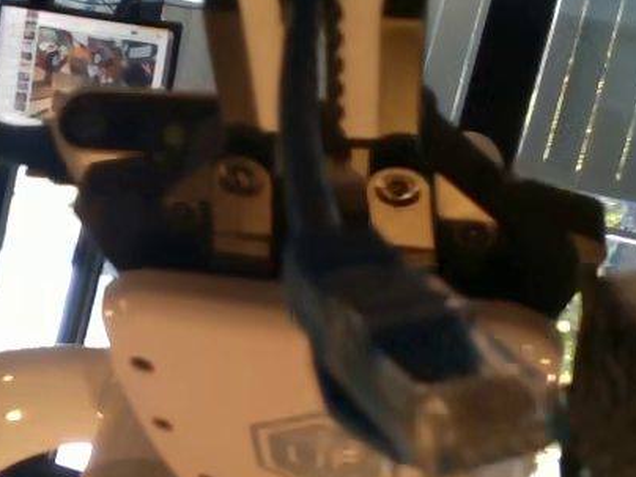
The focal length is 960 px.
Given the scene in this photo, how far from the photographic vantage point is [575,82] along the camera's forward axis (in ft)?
9.988

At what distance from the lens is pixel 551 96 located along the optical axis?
3.052 meters

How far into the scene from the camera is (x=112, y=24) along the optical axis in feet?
8.174

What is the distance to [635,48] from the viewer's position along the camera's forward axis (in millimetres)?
3003

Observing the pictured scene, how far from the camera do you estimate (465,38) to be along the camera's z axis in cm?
292.9

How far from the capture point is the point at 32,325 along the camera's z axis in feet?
9.763

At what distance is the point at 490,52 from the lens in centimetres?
268.2

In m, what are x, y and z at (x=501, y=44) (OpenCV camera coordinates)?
(0.499, -0.526, 2.679)

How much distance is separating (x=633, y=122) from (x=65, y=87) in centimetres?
169.8

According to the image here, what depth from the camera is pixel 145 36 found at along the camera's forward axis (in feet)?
8.057

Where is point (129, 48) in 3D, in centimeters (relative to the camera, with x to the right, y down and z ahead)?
(-48.1, -48.5, 247.2)

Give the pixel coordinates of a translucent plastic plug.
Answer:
[482,410]
